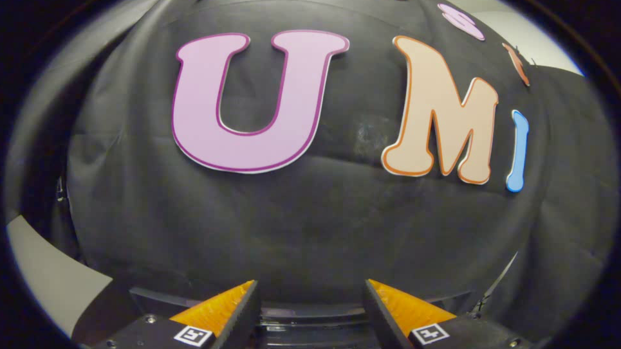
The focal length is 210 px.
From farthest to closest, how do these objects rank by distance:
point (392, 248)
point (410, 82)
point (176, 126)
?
point (392, 248) > point (176, 126) > point (410, 82)

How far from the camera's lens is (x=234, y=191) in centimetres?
34.3

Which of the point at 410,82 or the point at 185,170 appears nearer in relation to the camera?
the point at 410,82

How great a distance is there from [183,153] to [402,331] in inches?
15.95

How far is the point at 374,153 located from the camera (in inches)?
12.85

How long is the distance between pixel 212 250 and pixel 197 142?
0.240 meters

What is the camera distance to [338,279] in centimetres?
37.6

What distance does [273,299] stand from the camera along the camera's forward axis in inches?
14.95

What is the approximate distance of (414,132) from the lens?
29.7cm

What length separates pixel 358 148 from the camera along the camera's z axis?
0.324 m

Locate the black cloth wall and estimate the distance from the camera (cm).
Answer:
[312,231], 35.6 cm

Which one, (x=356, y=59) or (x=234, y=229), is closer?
(x=356, y=59)

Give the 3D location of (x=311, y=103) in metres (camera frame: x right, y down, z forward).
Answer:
(0.001, -0.124, 0.302)

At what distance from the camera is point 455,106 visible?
302mm

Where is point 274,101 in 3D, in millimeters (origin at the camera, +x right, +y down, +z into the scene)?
(-56, -132, 308)

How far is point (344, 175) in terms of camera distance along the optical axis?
1.100 ft

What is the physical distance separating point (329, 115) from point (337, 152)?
0.068m

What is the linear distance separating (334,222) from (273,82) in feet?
0.932

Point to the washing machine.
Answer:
(312, 339)
